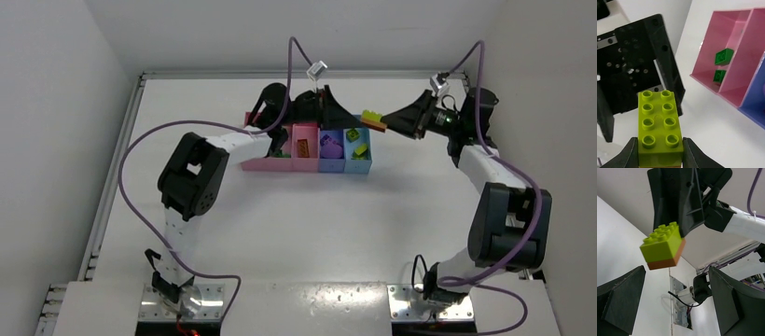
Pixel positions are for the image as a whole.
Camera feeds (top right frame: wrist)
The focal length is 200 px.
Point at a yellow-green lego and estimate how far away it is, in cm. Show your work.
Location: (658, 121)
Opposite edges: (638, 132), (680, 132)
Apparent size = 680 - 638 = 42 px
Real size ≈ 3.0 cm
Distance from the camera = focal length × real size / apparent size = 200 × 3.0 / 42 = 14.3 cm
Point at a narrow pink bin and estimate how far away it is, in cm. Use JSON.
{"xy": [756, 49], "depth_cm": 37.5}
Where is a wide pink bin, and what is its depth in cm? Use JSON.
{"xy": [738, 26], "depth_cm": 48.6}
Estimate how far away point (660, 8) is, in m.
0.86
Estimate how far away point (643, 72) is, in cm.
25.7
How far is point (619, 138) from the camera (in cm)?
108.1
